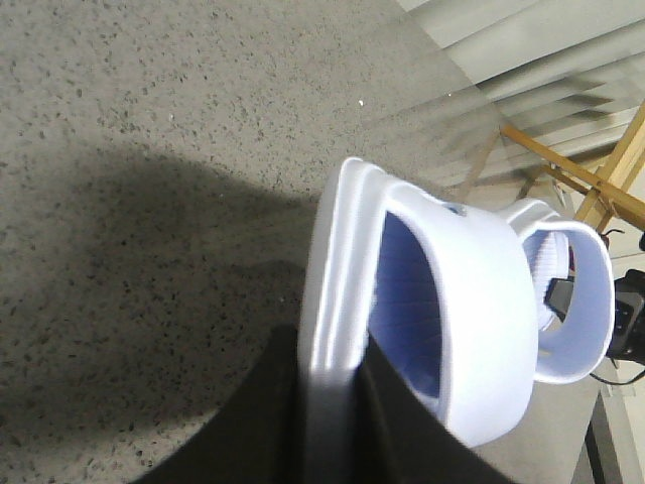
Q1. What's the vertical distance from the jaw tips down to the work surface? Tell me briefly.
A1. The drop is 92 mm.

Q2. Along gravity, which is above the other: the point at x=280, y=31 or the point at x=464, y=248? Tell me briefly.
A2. The point at x=464, y=248 is higher.

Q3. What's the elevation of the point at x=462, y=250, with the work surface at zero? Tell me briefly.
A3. Its height is 121 mm.

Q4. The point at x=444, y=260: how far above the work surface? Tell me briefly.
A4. Its height is 119 mm.

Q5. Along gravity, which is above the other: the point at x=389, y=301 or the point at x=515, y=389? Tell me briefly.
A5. It's the point at x=515, y=389.

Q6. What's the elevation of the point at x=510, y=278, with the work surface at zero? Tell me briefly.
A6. It's 126 mm up.

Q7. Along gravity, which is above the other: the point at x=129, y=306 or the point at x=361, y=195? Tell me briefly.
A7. It's the point at x=361, y=195.

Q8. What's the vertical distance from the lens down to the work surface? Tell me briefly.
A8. The camera is at 159 mm.

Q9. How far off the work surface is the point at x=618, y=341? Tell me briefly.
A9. It's 133 mm up.

